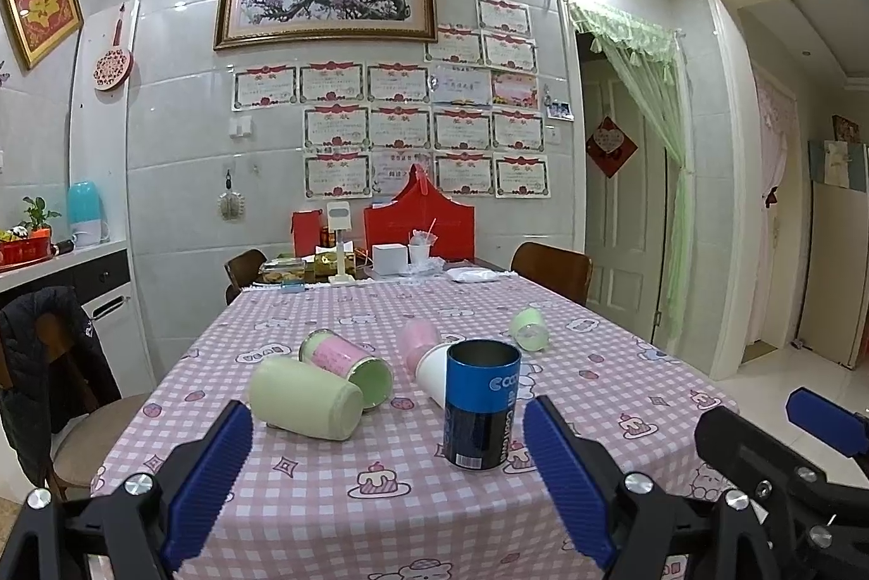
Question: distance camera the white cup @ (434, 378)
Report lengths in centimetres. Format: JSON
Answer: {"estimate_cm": 42.8}

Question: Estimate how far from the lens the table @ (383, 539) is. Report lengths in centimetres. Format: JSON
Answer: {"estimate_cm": 28.2}

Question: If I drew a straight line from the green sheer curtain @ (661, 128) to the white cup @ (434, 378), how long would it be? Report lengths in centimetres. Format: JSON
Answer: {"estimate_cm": 219.2}

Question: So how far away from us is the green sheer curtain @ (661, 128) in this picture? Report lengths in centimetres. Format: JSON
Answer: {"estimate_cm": 164.1}

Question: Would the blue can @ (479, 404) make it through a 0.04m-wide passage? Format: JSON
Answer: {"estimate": false}

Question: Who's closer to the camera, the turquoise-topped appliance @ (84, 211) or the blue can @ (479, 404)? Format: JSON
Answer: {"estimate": "blue can"}

